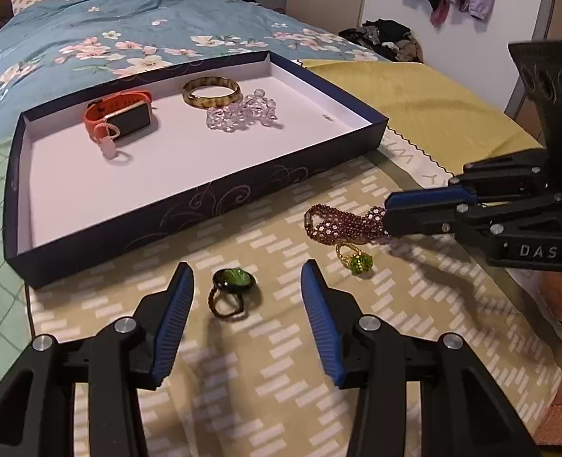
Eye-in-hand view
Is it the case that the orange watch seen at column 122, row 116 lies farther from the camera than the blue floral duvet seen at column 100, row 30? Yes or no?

no

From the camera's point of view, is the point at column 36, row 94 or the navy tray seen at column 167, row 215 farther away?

the point at column 36, row 94

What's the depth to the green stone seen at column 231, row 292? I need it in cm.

roughly 14.7 centimeters

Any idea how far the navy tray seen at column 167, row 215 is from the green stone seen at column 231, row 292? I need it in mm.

roughly 55 millimeters

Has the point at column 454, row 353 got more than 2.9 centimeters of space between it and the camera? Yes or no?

yes

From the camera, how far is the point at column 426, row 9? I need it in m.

roughly 1.215 meters

